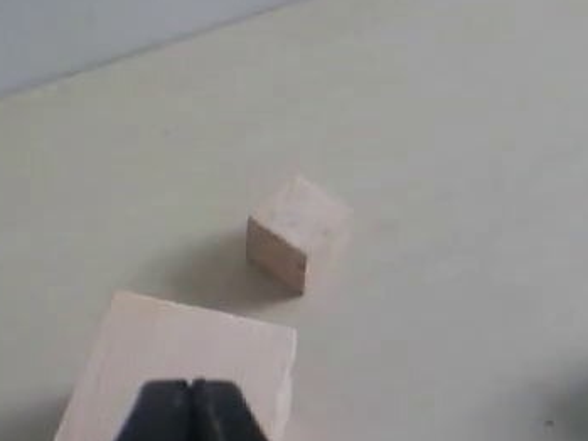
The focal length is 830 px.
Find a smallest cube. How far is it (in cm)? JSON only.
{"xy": [299, 229], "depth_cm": 42.1}
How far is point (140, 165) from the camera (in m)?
0.507
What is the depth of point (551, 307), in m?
0.430
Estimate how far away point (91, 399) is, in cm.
32.6
